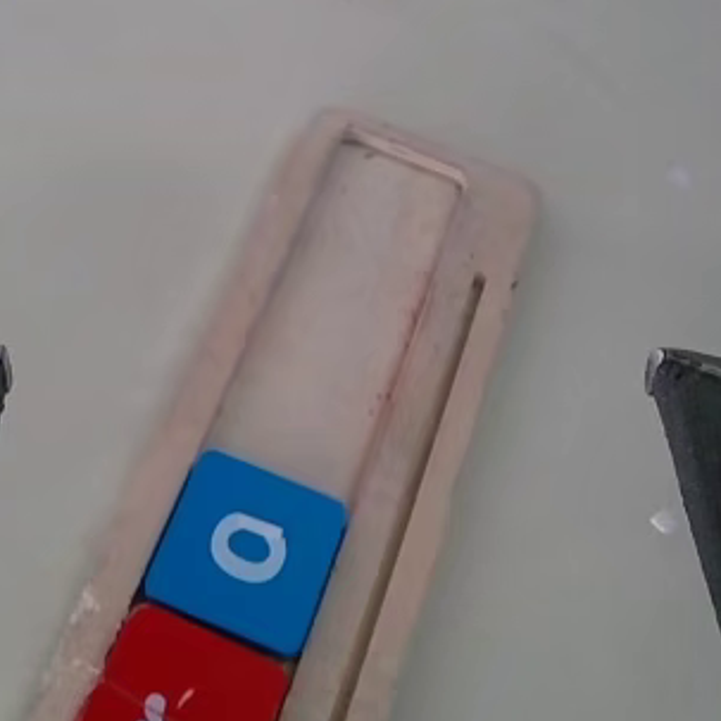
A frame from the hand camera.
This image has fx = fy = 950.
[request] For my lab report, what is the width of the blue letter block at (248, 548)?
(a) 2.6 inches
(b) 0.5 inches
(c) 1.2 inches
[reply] c
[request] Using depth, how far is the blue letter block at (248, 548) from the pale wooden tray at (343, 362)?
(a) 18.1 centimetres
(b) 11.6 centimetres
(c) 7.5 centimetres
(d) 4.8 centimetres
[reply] d
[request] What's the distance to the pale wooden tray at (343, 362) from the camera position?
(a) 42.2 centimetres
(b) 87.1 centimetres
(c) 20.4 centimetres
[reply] c
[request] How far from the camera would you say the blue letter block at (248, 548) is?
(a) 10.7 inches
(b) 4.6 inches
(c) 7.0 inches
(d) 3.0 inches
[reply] c
